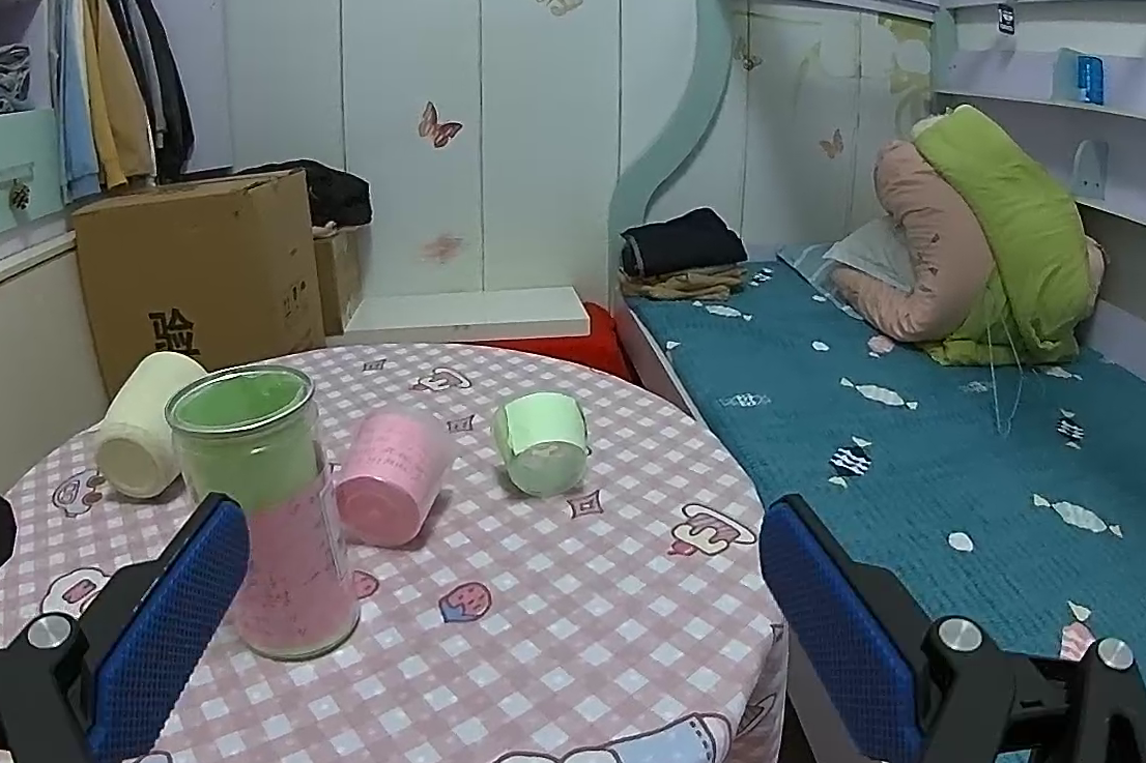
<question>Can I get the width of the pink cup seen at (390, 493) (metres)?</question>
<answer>Something like 0.058 m.</answer>
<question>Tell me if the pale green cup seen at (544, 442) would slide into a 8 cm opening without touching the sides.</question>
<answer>yes</answer>
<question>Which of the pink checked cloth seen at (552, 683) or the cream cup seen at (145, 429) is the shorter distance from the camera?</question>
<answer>The pink checked cloth, I think.</answer>
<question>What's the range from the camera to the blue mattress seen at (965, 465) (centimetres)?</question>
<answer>Roughly 81.4 cm from the viewpoint.</answer>
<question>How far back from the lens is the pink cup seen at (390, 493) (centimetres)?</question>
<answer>Close to 34.4 cm.</answer>
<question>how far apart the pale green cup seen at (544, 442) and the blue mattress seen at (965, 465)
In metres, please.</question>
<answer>My estimate is 0.857 m.</answer>
